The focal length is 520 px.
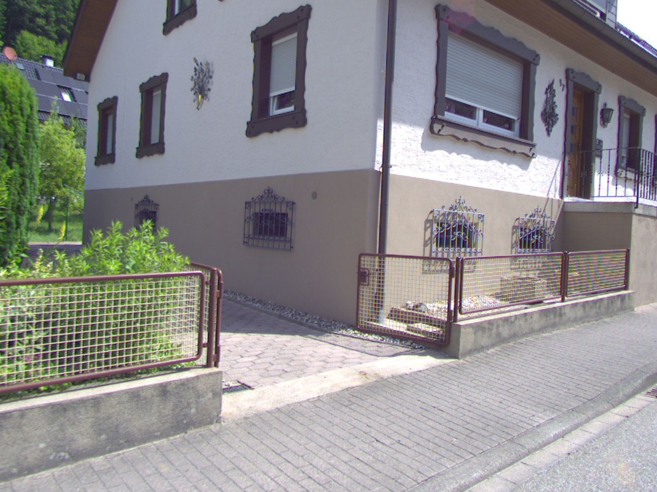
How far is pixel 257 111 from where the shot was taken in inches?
315

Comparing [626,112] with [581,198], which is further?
[626,112]

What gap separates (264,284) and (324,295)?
1.34m

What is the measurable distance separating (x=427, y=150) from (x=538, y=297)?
89.3 inches

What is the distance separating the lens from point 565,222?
31.5 feet

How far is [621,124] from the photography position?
36.9 feet

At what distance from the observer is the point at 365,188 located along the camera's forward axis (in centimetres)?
630

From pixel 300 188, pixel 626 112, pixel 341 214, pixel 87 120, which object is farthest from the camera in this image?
pixel 87 120

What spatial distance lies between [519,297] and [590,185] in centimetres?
495

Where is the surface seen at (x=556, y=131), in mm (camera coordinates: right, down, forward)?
(3953, -1921, 9275)

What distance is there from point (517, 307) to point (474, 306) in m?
0.50

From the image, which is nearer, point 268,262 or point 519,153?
point 268,262

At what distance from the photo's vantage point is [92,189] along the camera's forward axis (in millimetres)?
14093

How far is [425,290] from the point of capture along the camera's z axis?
702 cm

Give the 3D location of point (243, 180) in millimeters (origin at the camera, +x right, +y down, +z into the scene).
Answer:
(-1393, -1025, 8288)

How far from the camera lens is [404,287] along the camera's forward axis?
6717 mm

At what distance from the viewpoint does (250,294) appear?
8.06 m

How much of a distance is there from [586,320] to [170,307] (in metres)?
5.73

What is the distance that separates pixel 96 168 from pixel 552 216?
37.3 ft

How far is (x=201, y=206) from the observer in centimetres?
934

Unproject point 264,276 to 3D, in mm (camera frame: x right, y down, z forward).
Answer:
(-975, 442, 7817)

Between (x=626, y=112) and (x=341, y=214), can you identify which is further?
(x=626, y=112)

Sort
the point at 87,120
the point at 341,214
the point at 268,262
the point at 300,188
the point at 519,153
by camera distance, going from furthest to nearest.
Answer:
the point at 87,120
the point at 519,153
the point at 268,262
the point at 300,188
the point at 341,214
